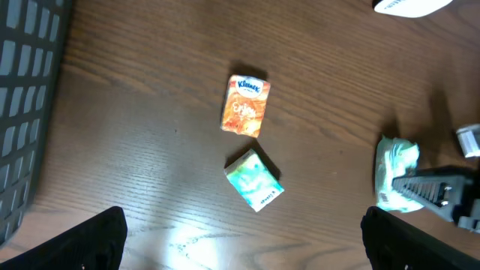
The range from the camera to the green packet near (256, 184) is 13.1 in.
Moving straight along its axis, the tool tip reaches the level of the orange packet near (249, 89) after 9.2 in.
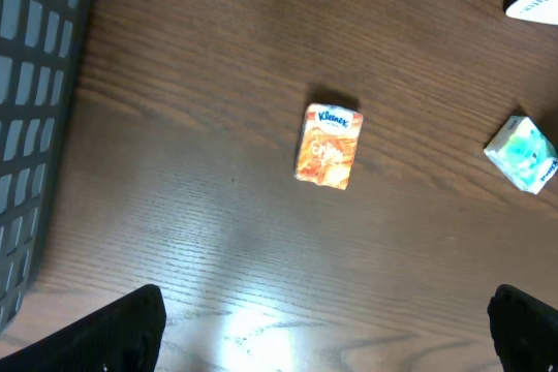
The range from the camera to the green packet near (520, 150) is 14.0 in.
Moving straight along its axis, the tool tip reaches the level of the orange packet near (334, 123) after 9.2 in.
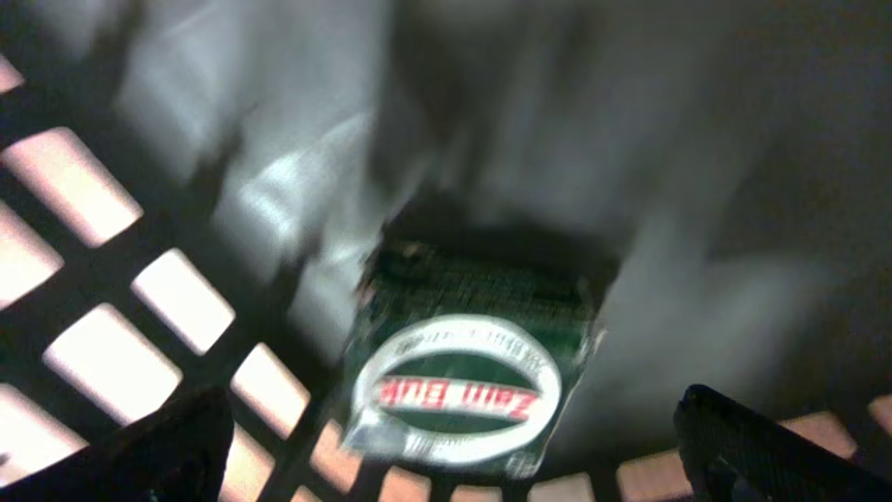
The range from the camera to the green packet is 4.3 in.
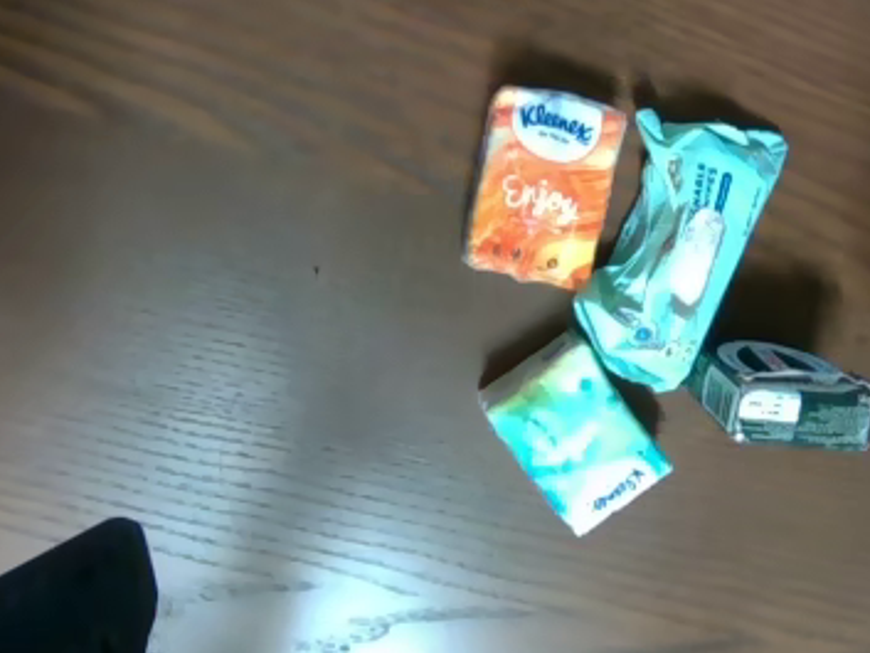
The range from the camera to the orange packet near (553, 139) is 12.3 in.
